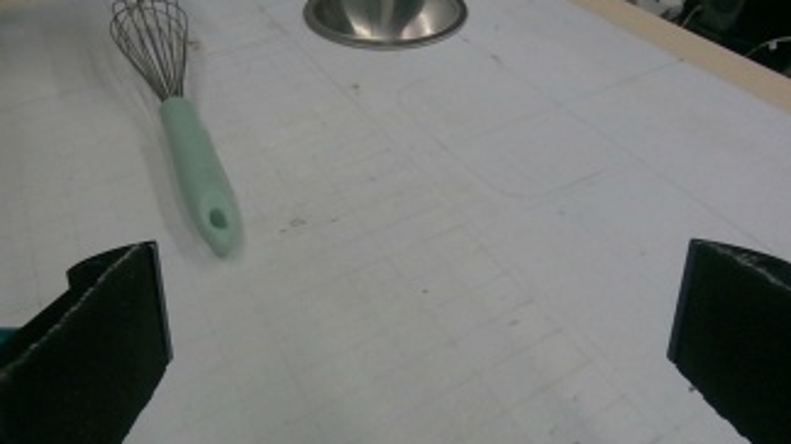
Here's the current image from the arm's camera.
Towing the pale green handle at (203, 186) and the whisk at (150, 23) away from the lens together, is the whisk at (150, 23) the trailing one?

no

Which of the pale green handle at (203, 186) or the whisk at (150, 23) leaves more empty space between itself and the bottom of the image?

the whisk

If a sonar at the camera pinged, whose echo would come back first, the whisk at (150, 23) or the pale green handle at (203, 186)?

the pale green handle

